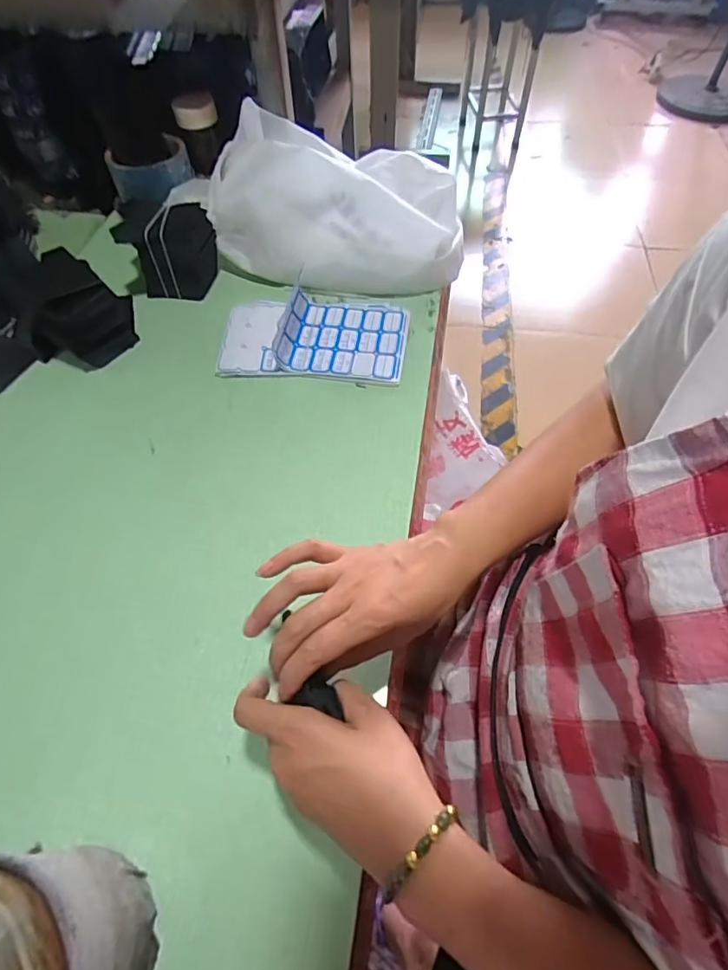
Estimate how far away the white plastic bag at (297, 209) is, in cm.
67.0
